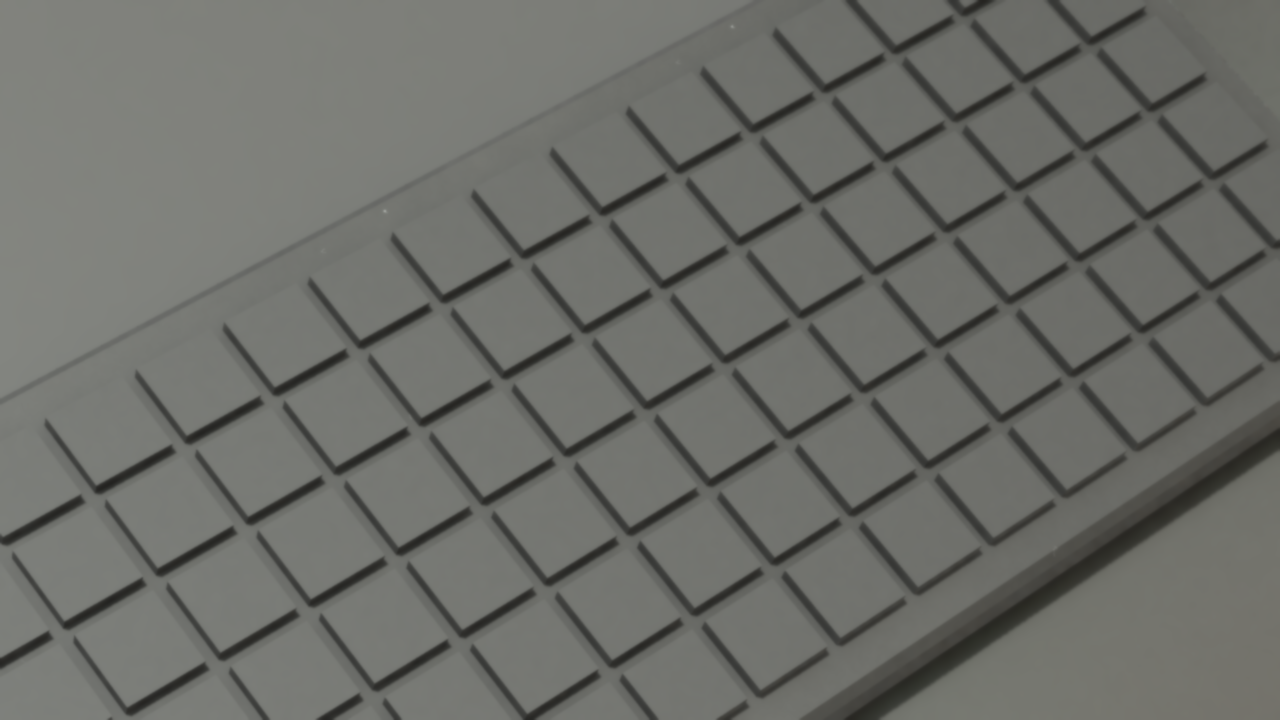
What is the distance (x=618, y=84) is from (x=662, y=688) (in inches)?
5.16

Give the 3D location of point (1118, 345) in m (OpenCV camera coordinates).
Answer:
(0.093, -0.003, 0.649)

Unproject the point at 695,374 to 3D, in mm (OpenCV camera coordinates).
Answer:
(10, 3, 623)

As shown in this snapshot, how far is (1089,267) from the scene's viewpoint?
655 mm

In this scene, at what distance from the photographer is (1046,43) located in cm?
68.0

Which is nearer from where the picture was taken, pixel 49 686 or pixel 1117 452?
pixel 49 686

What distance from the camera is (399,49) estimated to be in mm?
667

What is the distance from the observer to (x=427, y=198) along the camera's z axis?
0.633 m

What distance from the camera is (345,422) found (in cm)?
60.1

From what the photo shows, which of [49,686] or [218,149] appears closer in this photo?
[49,686]

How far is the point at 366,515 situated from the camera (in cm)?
59.6

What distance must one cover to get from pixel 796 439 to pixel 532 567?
0.059 meters

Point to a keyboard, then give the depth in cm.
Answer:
[672,387], 62.0 cm

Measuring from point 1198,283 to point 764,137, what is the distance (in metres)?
0.091

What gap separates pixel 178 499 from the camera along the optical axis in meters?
0.587

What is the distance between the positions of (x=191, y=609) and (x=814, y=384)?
126 millimetres

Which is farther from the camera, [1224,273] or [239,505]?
[1224,273]

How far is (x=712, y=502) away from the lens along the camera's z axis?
61.2 centimetres
